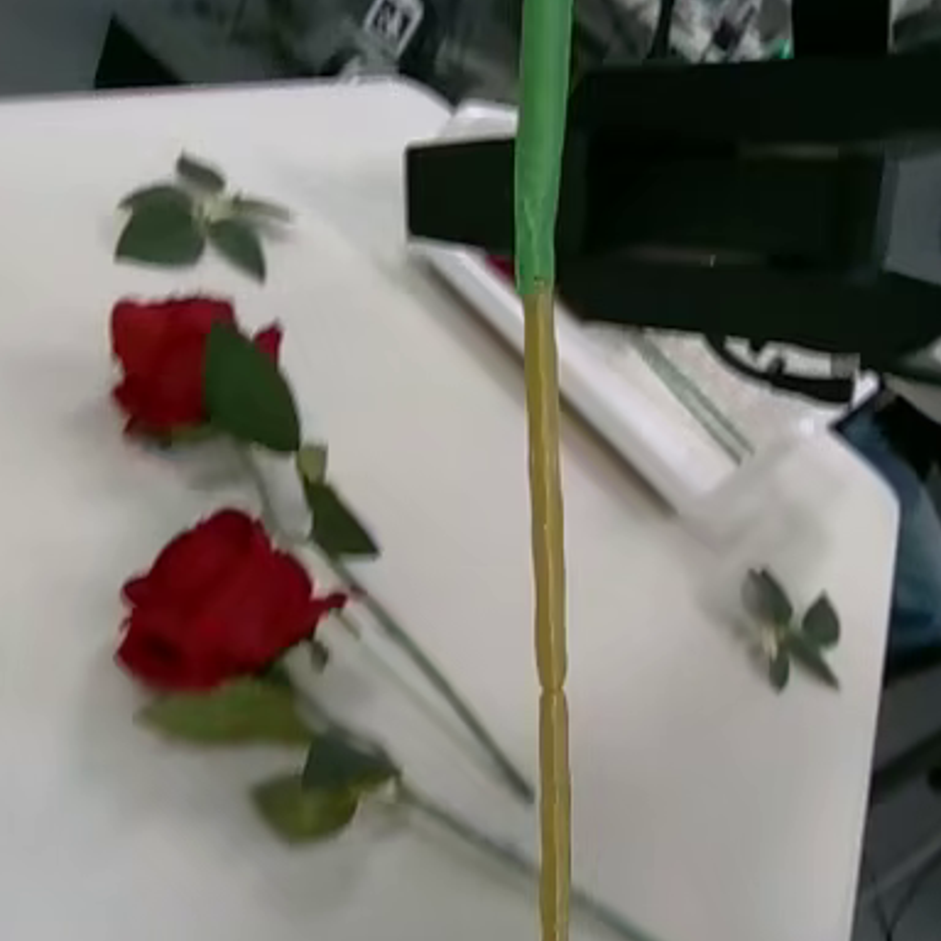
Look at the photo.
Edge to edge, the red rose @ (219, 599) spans 3in.
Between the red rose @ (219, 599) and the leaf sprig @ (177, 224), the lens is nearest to the red rose.
